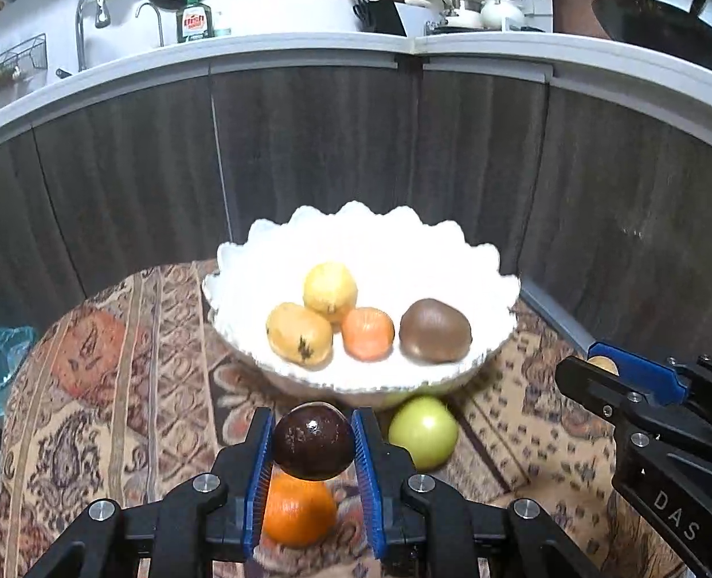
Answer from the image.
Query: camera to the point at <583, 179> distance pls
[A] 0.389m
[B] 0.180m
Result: [A]
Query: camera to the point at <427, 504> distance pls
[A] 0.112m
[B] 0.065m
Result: [B]
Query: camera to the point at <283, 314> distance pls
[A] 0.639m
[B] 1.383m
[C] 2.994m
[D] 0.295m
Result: [D]
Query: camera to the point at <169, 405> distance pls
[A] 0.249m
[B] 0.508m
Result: [A]
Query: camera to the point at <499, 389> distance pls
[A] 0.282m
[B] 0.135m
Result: [A]
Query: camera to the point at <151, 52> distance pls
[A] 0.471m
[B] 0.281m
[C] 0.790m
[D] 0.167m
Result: [A]
